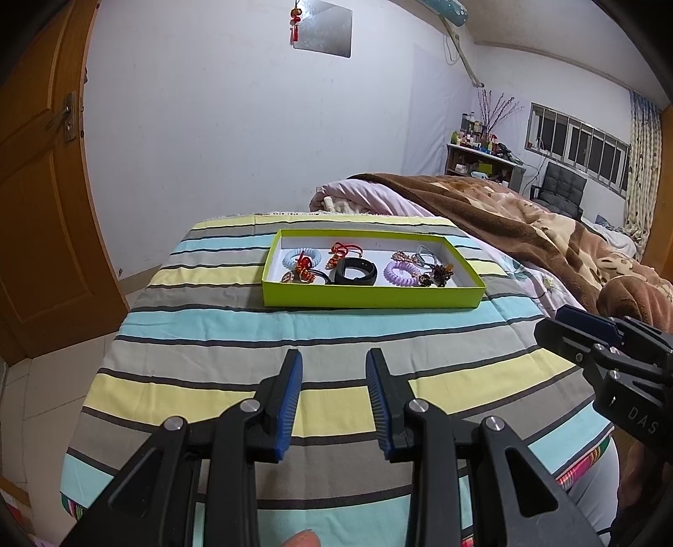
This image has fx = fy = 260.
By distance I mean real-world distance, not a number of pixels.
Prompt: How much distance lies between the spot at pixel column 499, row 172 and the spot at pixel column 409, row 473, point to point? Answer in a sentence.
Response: The distance of the spot at pixel column 499, row 172 from the spot at pixel column 409, row 473 is about 104.2 inches.

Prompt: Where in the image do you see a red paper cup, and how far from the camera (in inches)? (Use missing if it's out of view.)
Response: missing

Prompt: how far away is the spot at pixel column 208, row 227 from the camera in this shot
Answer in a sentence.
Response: The camera sees the spot at pixel column 208, row 227 at a depth of 18.6 inches.

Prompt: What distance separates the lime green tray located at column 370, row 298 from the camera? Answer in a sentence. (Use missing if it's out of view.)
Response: The distance between the lens and the lime green tray located at column 370, row 298 is 11.2 inches.

